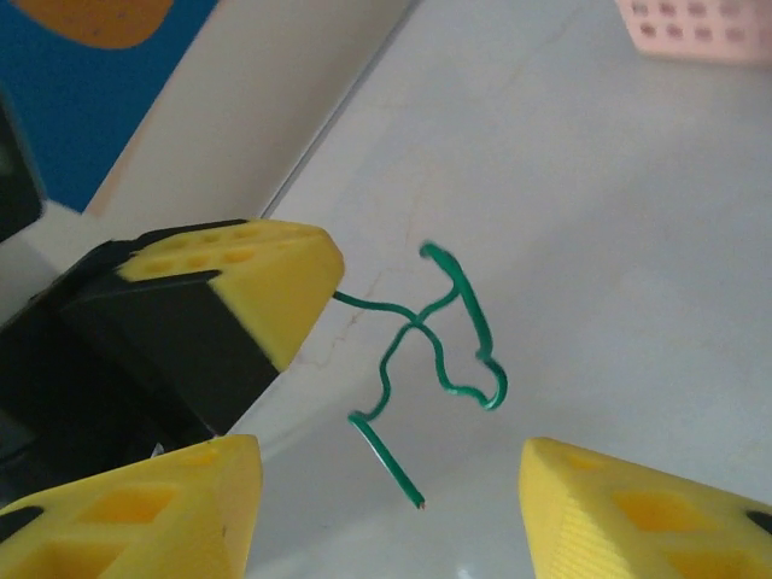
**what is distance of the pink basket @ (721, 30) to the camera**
About 0.219 m

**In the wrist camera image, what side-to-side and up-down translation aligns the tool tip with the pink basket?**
0.155 m right, then 0.082 m up

